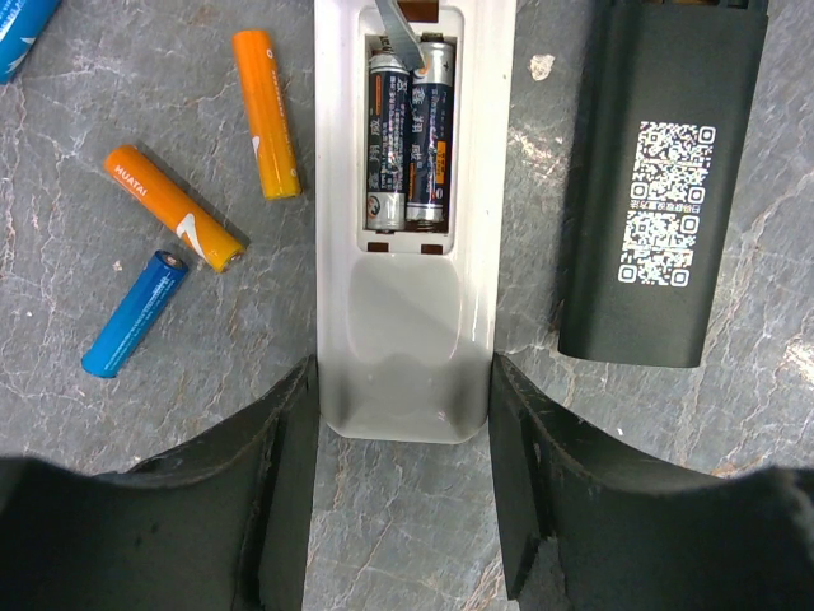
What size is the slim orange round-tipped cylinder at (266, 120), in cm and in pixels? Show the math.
Real size ≈ 4.2 cm
Opposite edges: (249, 31), (282, 196)
Apparent size = √((282 - 249)² + (196 - 31)²) = 168 px
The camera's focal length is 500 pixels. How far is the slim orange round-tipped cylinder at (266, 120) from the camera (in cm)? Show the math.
Depth = focal length · real size / apparent size = 500 · 4.2 / 168 = 12.5 cm
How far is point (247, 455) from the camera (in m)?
0.080
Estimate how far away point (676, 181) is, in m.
0.125
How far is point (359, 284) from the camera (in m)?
0.130
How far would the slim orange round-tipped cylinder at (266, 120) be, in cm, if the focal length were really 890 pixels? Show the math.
Depth = focal length · real size / apparent size = 890 · 4.2 / 168 = 22.2 cm
